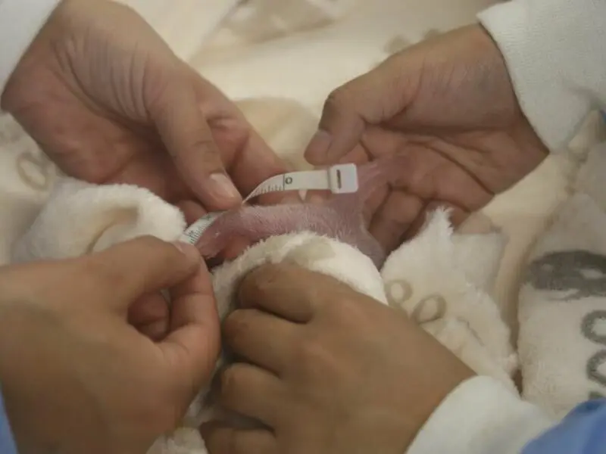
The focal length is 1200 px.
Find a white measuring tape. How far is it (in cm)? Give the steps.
Pixel: (283, 184)
Edges: (179, 238), (356, 167)
Apparent span = √((356 − 179)² + (238 − 167)²) = 191 px
True span ≈ 10.0 cm
Distance from the camera = focal length × true span ÷ apparent span = 1200 × 10.0 ÷ 191 = 62.8 cm
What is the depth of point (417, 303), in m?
0.616
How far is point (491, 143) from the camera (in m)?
0.723
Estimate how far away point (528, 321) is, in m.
0.616
